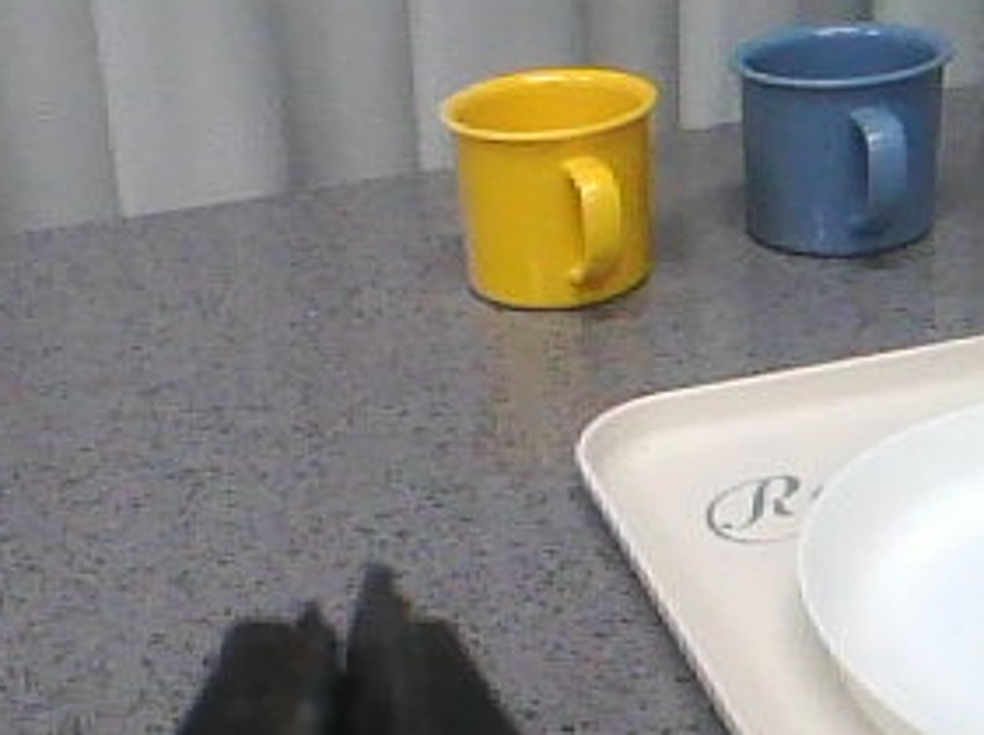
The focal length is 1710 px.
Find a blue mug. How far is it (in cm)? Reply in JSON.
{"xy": [842, 99], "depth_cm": 60.6}
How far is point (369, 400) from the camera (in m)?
0.570
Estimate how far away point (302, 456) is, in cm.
53.8
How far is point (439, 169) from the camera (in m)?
0.787
